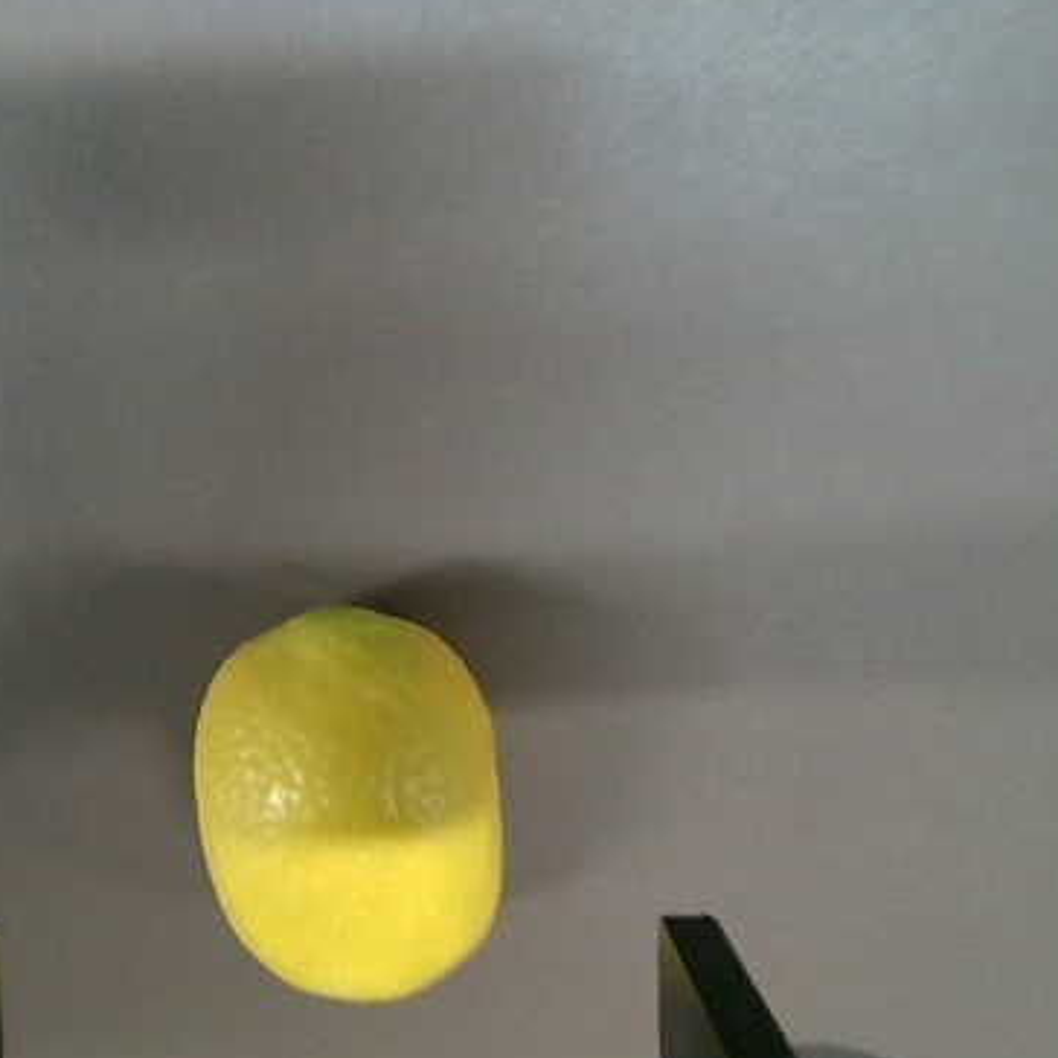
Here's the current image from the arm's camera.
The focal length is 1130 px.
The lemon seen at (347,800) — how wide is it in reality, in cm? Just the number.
6.0
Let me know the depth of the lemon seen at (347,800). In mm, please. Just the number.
208
